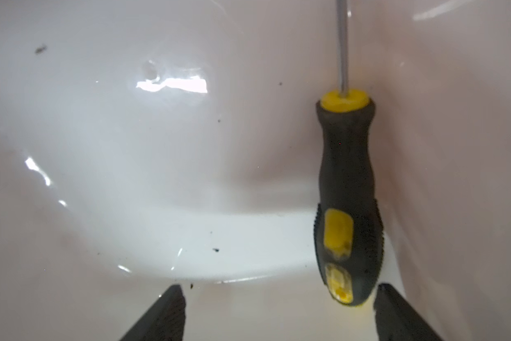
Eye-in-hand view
the black-and-yellow screwdriver side relative to gripper (left/right): Right.
fingers-to-black-and-yellow screwdriver vertical offset, tool frame: 0.02 meters up.
